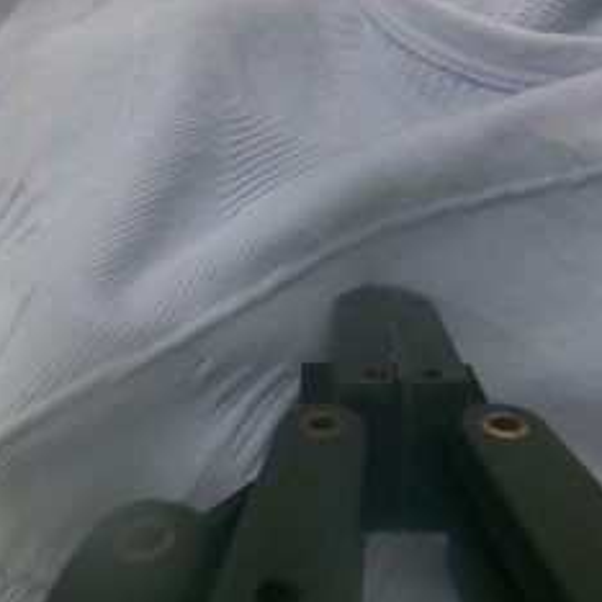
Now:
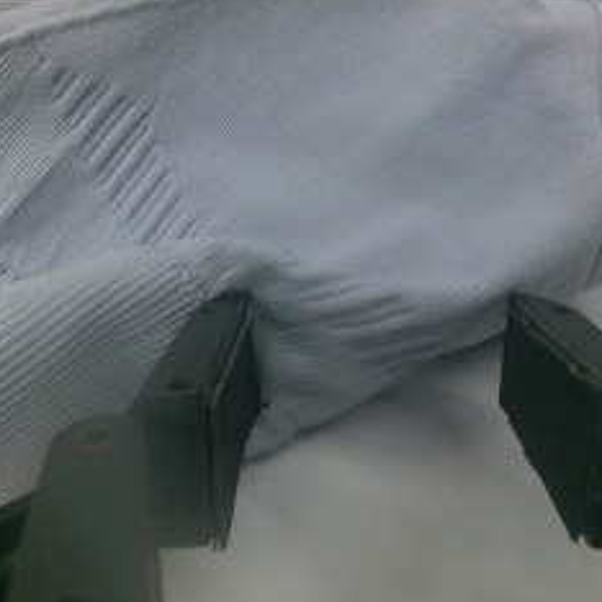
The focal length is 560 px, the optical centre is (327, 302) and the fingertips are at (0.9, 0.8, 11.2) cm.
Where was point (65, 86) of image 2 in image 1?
[221, 378]
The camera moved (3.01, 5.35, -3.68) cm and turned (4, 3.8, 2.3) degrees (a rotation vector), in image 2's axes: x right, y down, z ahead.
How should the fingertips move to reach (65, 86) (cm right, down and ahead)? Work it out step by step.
In image 1: (221, 378)
Lens distortion: small
Without the rotation = (221, 378) rotated by (-4, -3.8, -2.3) degrees = (184, 425)
Disparity in y = 425 - 86 = 339 px
Pixels from centre = 425 - 302 = 123 px
Depth = (focal length · move down - pixels from centre · move ahead) / disparity = (560 · 5.35 - 123 · (-3.68)) / 339 = (2996 - (-452.64)) / 339 = 3448.64 / 339 = 10.2 cm
Right of the camera = (x - centre x) · depth / focal length = (65 - 327) · 10.2 / 560 = -4.8 cm
Down from the camera = (y - centre y) · depth / focal length = (86 - 302) · 10.2 / 560 = -3.9 cm
From the fingertips = (right, down, depth) - fingertips = (-4.8, -3.9, 10.2) - (0.9, 0.8, 11.2) = (-5.7, -4.7, -1.0) cm
Would closing now pinch that exact spot? no
